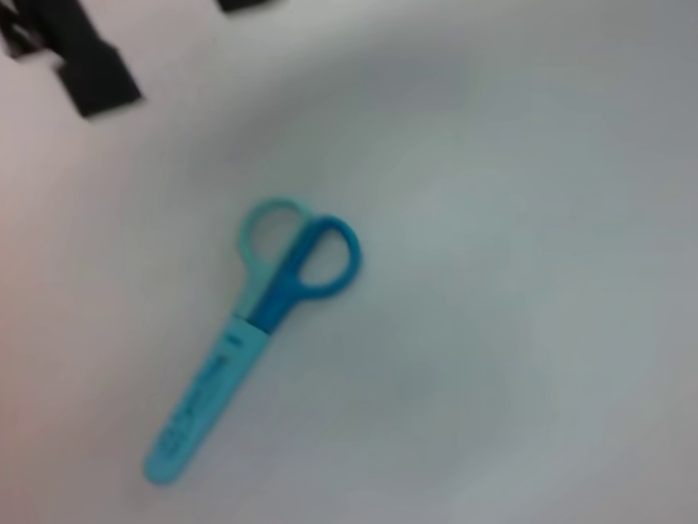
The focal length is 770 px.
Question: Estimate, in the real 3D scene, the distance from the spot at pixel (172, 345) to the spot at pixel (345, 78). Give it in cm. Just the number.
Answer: 13.6

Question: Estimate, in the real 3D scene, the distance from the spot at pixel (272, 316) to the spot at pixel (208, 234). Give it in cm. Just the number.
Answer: 5.1

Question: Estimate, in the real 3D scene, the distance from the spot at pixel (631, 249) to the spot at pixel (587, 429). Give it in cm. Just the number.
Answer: 7.0

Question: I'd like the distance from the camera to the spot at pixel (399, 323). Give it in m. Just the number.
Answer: 0.295

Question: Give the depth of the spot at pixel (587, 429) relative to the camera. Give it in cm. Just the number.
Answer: 26.8

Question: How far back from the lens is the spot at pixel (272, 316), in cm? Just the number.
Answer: 30.0

